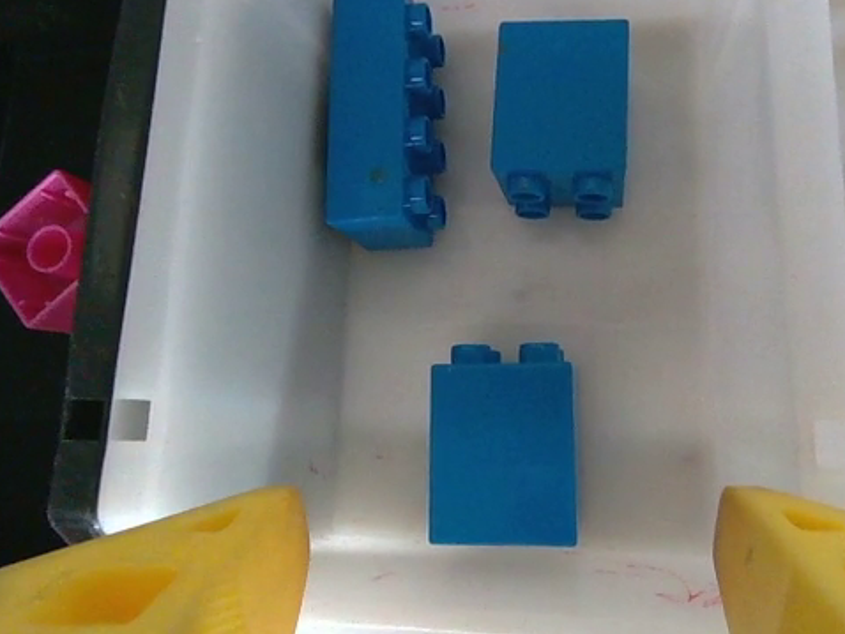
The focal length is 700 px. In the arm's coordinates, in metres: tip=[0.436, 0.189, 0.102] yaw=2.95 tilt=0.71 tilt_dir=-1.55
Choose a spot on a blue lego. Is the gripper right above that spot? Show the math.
Blue lego: at (501, 419)
Going straight down, the gripper lands at: (556, 489)
Error right in the picture ≈ -0.012 m
Error up in the picture ≈ 0.015 m
Picture right, in the arm's axes = (cos(yaw), sin(yaw)) = (cos(2.95), sin(2.95)) = (-0.982, 0.190)
Picture up, in the arm's axes = (-sin(yaw), cos(yaw)) = (-0.190, -0.982)
Move = error right × picture right + error up × picture up = -0.012 × (-0.982, 0.190) + 0.015 × (-0.190, -0.982) = (0.009, -0.017) m
Goal = tip + move = (0.436, 0.189) + (0.009, -0.017) = (0.445, 0.172) m
Length of the move = √(0.009² + (-0.017)²) = 0.019 m
Lined up (within 0.02 m)? 0.019 < 0.02, so yes
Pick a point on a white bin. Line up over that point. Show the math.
White bin: at (281, 345)
Going straight down, the gripper lands at: (556, 489)
Error right in the picture ≈ -0.065 m
Error up in the picture ≈ 0.032 m
Picture right, in the arm's axes = (cos(yaw), sin(yaw)) = (cos(2.95), sin(2.95)) = (-0.982, 0.190)
Picture up, in the arm's axes = (-sin(yaw), cos(yaw)) = (-0.190, -0.982)
Move = error right × picture right + error up × picture up = -0.065 × (-0.982, 0.190) + 0.032 × (-0.190, -0.982) = (0.058, -0.044) m
Goal = tip + move = (0.436, 0.189) + (0.058, -0.044) = (0.494, 0.145) m
Length of the move = √(0.058² + (-0.044)²) = 0.073 m
Lined up to begin with (within 0.02 m)? 0.073 ≥ 0.02, so no
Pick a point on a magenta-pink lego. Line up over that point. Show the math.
Magenta-pink lego: at (30, 251)
Going straight down, the gripper lands at: (556, 489)
Error right in the picture ≈ -0.143 m
Error up in the picture ≈ 0.060 m
Picture right, in the arm's axes = (cos(yaw), sin(yaw)) = (cos(2.95), sin(2.95)) = (-0.982, 0.190)
Picture up, in the arm's axes = (-sin(yaw), cos(yaw)) = (-0.190, -0.982)
Move = error right × picture right + error up × picture up = -0.143 × (-0.982, 0.190) + 0.060 × (-0.190, -0.982) = (0.129, -0.086) m
Goal = tip + move = (0.436, 0.189) + (0.129, -0.086) = (0.565, 0.103) m
Length of the move = √(0.129² + (-0.086)²) = 0.155 m
Lined up to begin with (within 0.02 m)? 0.155 ≥ 0.02, so no
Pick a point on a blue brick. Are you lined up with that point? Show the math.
Blue brick: at (561, 129)
Going straight down, the gripper lands at: (556, 489)
Error right in the picture ≈ 0.003 m
Error up in the picture ≈ 0.081 m
Picture right, in the arm's axes = (cos(yaw), sin(yaw)) = (cos(2.95), sin(2.95)) = (-0.982, 0.190)
Picture up, in the arm's axes = (-sin(yaw), cos(yaw)) = (-0.190, -0.982)
Move = error right × picture right + error up × picture up = 0.003 × (-0.982, 0.190) + 0.081 × (-0.190, -0.982) = (-0.018, -0.079) m
Goal = tip + move = (0.436, 0.189) + (-0.018, -0.079) = (0.418, 0.110) m
Length of the move = √((-0.018)² + (-0.079)²) = 0.081 m
Lined up (within 0.02 m)? 0.081 ≥ 0.02, so no
